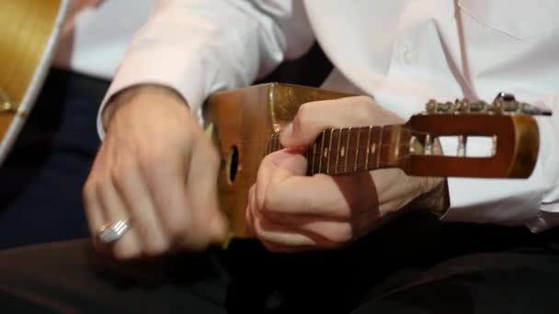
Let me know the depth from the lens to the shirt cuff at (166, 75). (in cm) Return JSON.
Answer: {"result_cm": 88.0}
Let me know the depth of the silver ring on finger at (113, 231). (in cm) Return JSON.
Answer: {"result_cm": 80.3}
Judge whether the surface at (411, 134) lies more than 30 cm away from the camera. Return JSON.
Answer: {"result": true}
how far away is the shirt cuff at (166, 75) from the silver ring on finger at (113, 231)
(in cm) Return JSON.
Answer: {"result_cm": 15.4}
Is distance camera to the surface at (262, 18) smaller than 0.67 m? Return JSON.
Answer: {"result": false}
